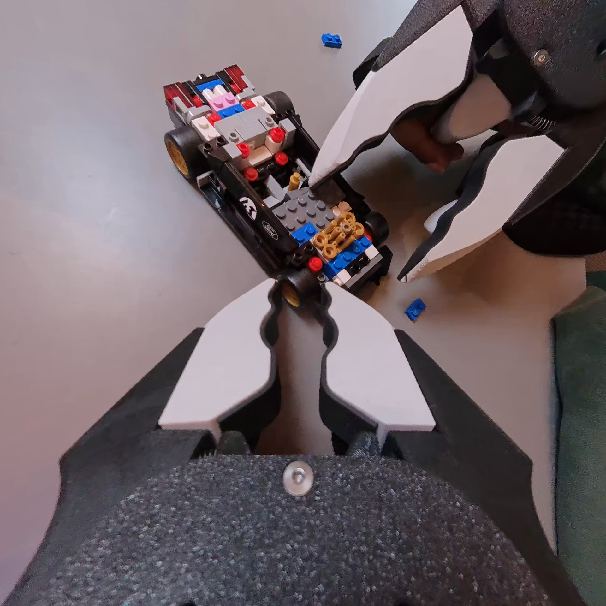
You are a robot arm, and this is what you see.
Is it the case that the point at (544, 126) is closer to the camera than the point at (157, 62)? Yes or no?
yes
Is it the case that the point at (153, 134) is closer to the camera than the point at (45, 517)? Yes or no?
no
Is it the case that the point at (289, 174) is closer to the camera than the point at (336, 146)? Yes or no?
no
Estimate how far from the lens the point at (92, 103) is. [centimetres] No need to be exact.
14 centimeters
